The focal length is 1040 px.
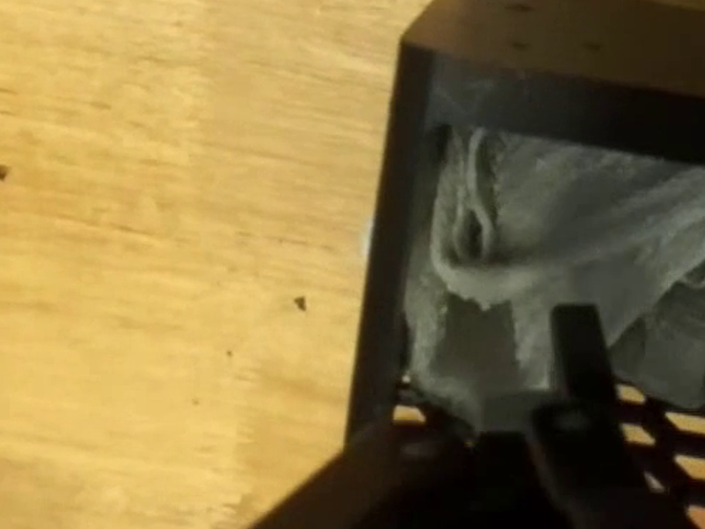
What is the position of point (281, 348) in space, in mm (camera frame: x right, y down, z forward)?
(-20, 25, 319)

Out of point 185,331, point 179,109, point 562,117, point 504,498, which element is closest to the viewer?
point 504,498

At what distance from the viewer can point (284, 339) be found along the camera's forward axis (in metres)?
0.32

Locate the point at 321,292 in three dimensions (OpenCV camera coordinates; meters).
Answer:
(-0.009, 0.008, 0.310)

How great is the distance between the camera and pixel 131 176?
30.8 centimetres

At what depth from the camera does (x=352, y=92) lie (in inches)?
11.31

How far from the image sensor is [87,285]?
0.32m

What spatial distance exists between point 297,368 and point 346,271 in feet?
0.12

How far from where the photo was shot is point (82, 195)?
31.2 centimetres

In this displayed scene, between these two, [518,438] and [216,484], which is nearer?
[518,438]

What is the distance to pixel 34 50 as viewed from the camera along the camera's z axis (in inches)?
11.79

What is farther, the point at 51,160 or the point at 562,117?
the point at 51,160

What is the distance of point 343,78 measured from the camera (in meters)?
0.29

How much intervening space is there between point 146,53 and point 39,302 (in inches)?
3.35

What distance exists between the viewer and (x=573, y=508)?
100mm

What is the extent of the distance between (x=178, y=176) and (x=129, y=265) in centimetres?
3.2

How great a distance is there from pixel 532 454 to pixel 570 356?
0.097 feet

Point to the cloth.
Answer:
[607, 212]
